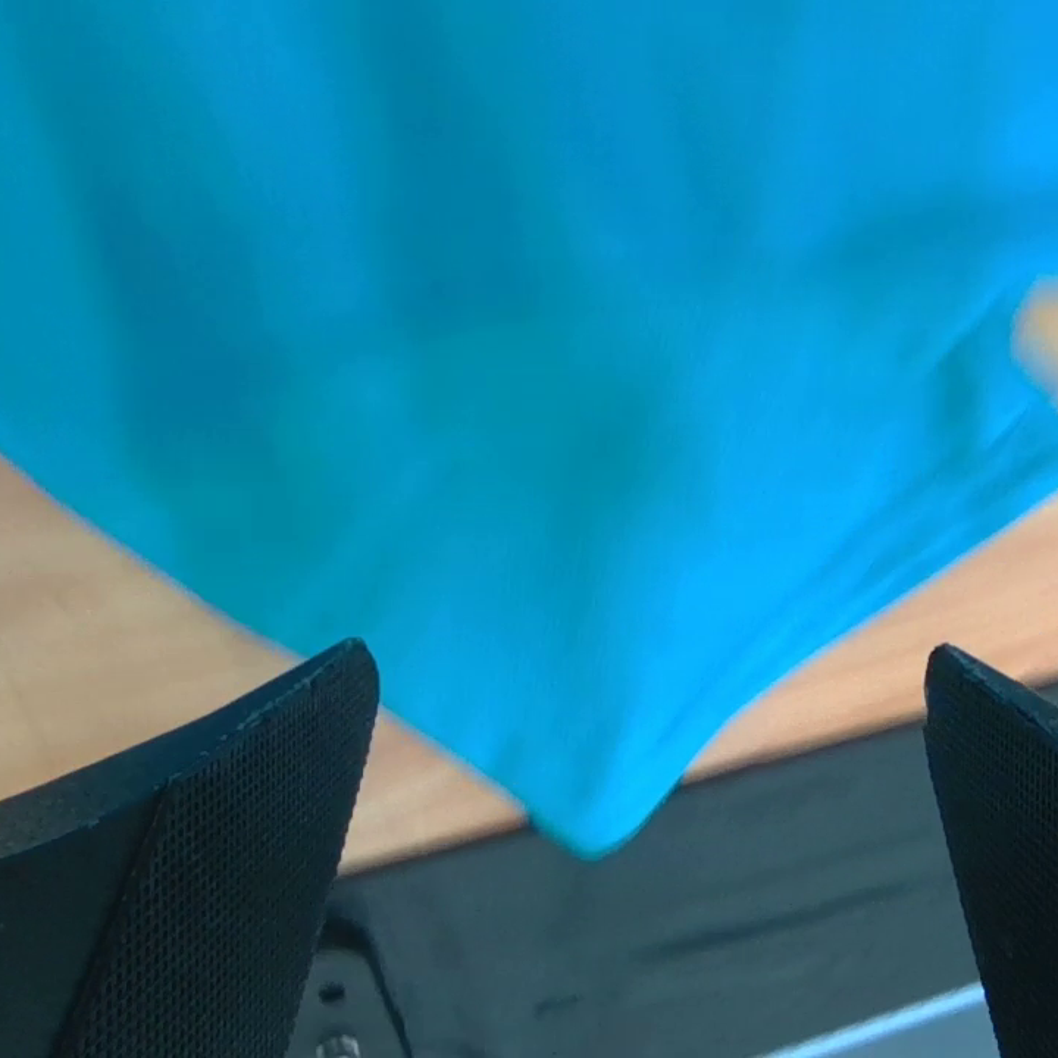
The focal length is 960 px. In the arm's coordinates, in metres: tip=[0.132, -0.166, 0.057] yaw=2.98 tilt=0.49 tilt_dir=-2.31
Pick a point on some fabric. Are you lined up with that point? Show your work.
Fabric: at (472, 310)
Spot straight below the gripper: (577, 518)
Error right in the picture ≈ -0.018 m
Error up in the picture ≈ 0.045 m
Picture right, in the arm's axes = (cos(yaw), sin(yaw)) = (cos(2.98), sin(2.98)) = (-0.987, 0.161)
Picture up, in the arm's axes = (-sin(yaw), cos(yaw)) = (-0.161, -0.987)
Move = error right × picture right + error up × picture up = -0.018 × (-0.987, 0.161) + 0.045 × (-0.161, -0.987) = (0.011, -0.047) m
Goal = tip + move = (0.132, -0.166) + (0.011, -0.047) = (0.143, -0.213) m
Length of the move = √(0.011² + (-0.047)²) = 0.048 m
Lined up (within 0.02 m)? 0.048 ≥ 0.02, so no
